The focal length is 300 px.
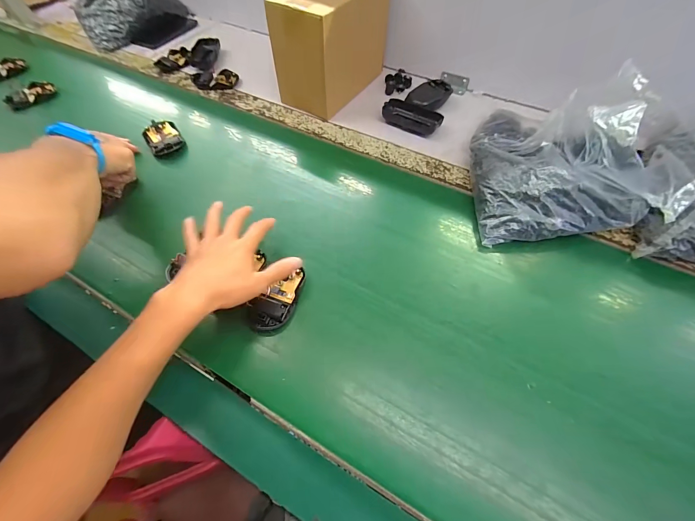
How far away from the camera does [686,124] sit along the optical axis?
0.431 meters

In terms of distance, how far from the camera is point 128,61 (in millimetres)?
712

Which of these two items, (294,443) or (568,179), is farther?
(568,179)

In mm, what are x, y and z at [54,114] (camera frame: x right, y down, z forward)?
(-671, -334, 678)

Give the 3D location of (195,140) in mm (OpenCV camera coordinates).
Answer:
(-284, -224, 555)

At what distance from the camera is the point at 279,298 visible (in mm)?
367

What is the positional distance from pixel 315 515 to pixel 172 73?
0.847m

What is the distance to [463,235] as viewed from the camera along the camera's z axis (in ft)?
1.394

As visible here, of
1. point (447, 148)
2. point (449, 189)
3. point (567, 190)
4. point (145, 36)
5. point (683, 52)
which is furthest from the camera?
point (145, 36)

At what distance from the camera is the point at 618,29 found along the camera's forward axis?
0.704 m

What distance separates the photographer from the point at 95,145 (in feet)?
1.223

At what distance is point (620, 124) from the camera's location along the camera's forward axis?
13.13 inches

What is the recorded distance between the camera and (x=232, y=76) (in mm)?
643

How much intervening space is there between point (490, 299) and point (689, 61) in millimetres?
678

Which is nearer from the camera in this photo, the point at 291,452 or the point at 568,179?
the point at 291,452

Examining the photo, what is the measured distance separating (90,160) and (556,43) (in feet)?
3.691

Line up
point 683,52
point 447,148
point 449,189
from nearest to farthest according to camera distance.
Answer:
point 449,189
point 447,148
point 683,52

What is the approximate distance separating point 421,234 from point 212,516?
3.669 feet

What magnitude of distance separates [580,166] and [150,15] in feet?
3.380

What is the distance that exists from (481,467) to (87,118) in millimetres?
1033

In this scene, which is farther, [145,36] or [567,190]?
[145,36]

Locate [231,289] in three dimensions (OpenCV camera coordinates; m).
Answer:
(-0.121, 0.030, 0.308)

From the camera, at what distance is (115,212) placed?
18.52 inches
